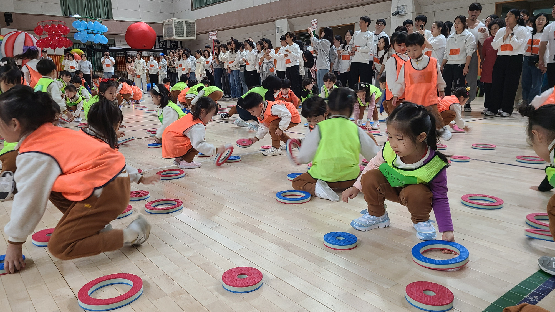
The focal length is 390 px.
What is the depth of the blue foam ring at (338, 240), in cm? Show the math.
Edges: (323, 240), (357, 240)
Real span ≈ 19.1 cm
Apparent span = 357 - 323 = 34 px
Distance from the camera = focal length * real span / apparent span = 390 * 19.1 / 34 = 219.1 cm
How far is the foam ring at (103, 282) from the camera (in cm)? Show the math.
Edges: (77, 299), (142, 284)
Real span ≈ 29.1 cm
Apparent span = sqrt((142 - 77)^2 + (299 - 284)^2) = 67 px
Distance from the camera = focal length * real span / apparent span = 390 * 29.1 / 67 = 169.4 cm
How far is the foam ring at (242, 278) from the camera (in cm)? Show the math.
Edges: (221, 279), (262, 279)
Real span ≈ 18.7 cm
Apparent span = 262 - 221 = 41 px
Distance from the camera = focal length * real span / apparent span = 390 * 18.7 / 41 = 177.9 cm
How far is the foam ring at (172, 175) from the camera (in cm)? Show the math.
Edges: (157, 174), (184, 170)
Real span ≈ 27.2 cm
Apparent span = sqrt((184 - 157)^2 + (174 - 170)^2) = 27 px
Distance from the camera = focal length * real span / apparent span = 390 * 27.2 / 27 = 392.9 cm
